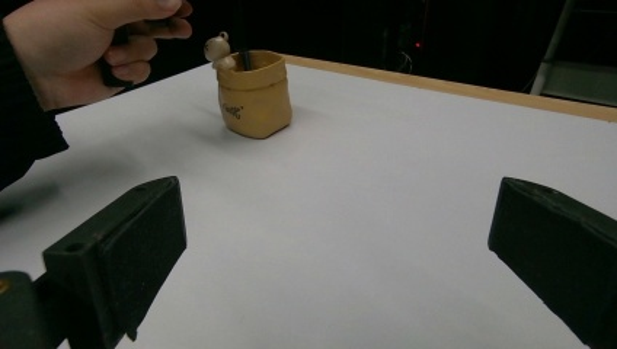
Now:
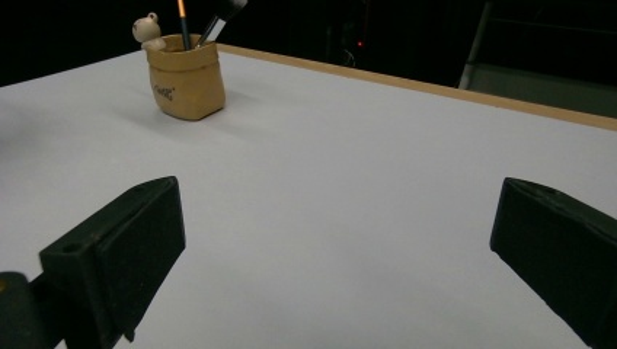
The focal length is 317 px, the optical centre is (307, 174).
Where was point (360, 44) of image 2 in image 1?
[418, 45]
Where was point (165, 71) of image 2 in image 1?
[234, 90]
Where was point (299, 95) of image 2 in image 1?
[366, 109]
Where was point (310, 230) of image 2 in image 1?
[394, 272]
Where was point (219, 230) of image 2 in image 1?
[293, 266]
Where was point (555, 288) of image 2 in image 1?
on the gripper
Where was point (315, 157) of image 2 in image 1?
[390, 183]
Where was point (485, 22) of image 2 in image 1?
[567, 14]
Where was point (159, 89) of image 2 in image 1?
[227, 107]
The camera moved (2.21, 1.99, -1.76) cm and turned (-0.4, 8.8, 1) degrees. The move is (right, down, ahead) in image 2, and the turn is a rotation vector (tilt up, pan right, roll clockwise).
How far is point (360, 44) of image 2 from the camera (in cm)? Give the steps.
In image 1: (418, 45)
Lens distortion: small
Corrected for the turn = (418, 45) rotated by (0.4, -8.8, -1) degrees = (364, 46)
Shift in x = 364 - 360 = 4 px, too small to triangulate
Depth by eye ≈ 199.1 cm
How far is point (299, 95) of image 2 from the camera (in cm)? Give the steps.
In image 1: (366, 109)
Lens distortion: small
Corrected for the turn = (366, 109) rotated by (0.4, -8.8, -1) degrees = (316, 107)
Shift in x = 316 - 299 = 17 px
Pixels from centre = 316 - 307 = 9 px
Depth = (focal length * move right - pixels from centre * move ahead) / shift = (317 * 2.21 - 9 * (-1.76)) / 17 = (700.57 - (-15.84)) / 17 = 716.41 / 17 = 42.1 cm
